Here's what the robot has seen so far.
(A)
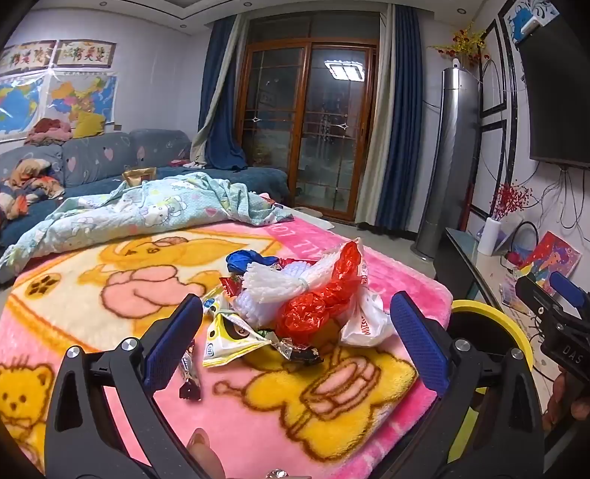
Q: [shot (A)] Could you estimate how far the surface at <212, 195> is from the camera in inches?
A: 23.8 inches
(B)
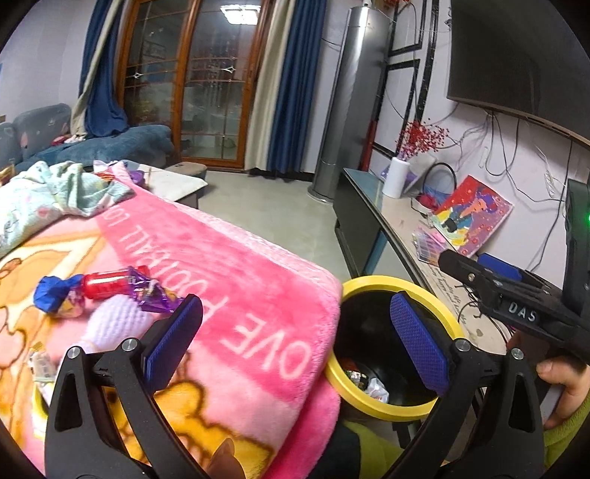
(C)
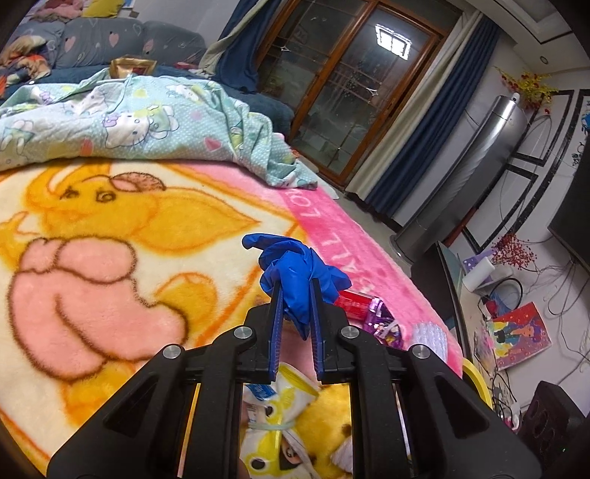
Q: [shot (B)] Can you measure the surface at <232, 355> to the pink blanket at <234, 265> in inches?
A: 5.4 inches
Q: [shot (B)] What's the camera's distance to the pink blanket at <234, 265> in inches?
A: 12.2 inches
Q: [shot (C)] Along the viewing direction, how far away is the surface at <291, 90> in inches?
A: 85.5 inches
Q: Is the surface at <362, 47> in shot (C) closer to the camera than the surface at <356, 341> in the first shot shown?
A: nope
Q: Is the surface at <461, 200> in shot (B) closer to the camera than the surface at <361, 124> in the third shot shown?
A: yep
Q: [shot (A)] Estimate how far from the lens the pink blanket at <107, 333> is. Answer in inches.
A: 7.9 inches
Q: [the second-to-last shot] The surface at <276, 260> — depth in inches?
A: 13.1 inches
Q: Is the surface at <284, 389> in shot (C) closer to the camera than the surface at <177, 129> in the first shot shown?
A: yep
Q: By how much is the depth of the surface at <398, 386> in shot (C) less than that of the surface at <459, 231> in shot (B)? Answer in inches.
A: 27.0 inches
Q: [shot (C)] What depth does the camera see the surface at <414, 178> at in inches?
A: 74.2 inches
